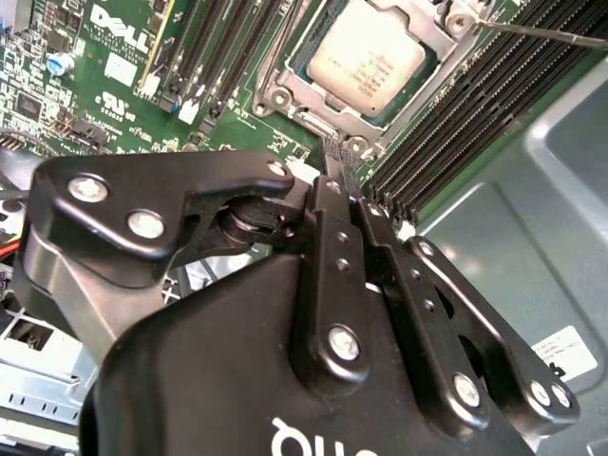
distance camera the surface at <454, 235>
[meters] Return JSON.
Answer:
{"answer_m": 0.210}
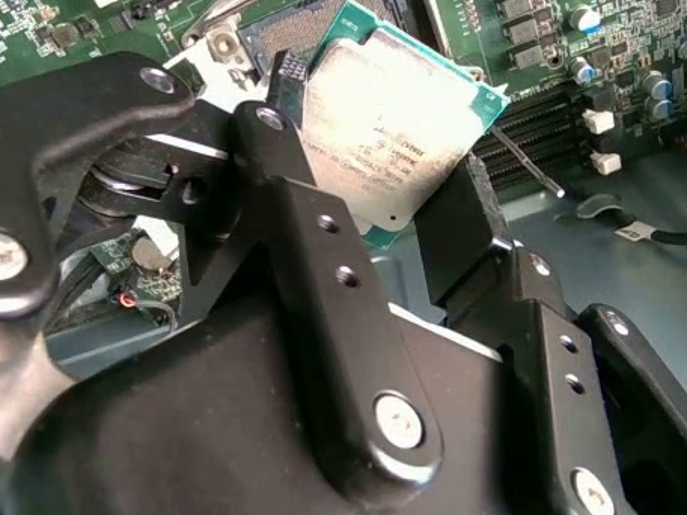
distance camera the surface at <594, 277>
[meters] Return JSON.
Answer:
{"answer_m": 0.231}
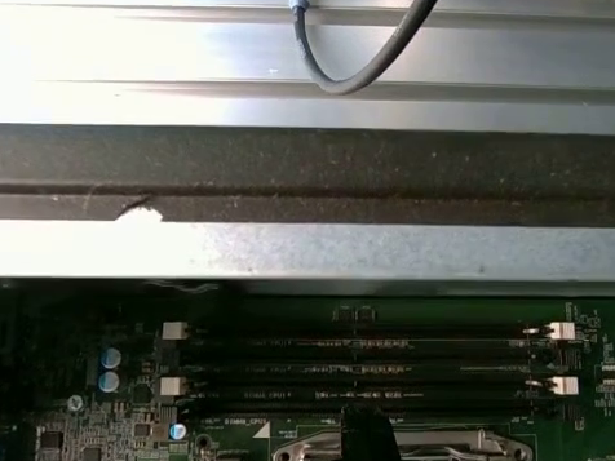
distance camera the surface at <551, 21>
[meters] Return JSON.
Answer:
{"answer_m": 0.259}
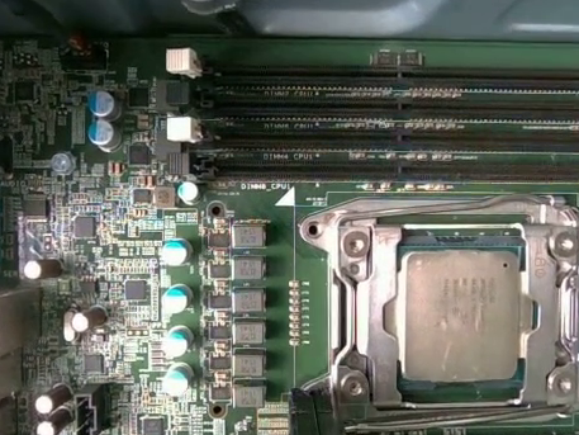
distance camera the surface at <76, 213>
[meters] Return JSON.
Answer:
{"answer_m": 0.167}
